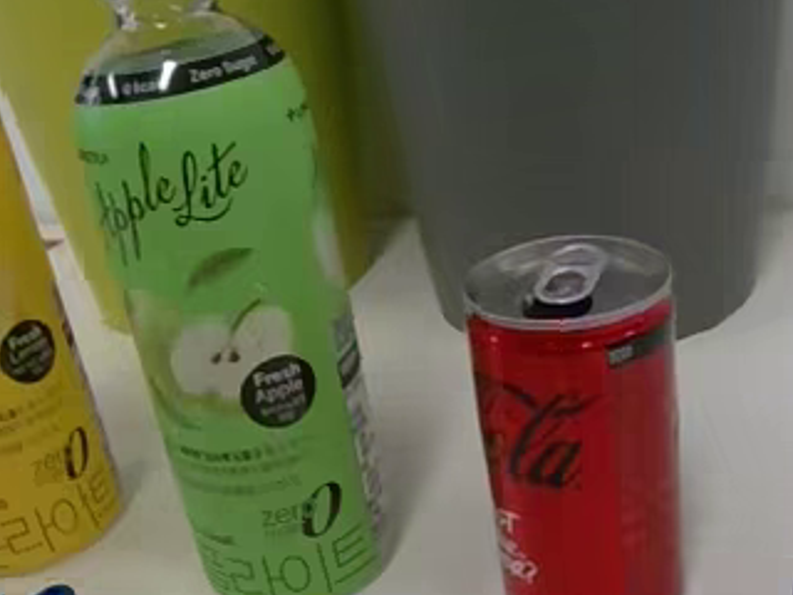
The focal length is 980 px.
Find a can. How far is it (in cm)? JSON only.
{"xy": [576, 383], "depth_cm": 22.8}
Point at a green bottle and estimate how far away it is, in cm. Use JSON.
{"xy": [204, 174], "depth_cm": 23.9}
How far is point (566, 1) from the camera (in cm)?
34.9
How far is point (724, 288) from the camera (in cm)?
42.8
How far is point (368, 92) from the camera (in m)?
0.514
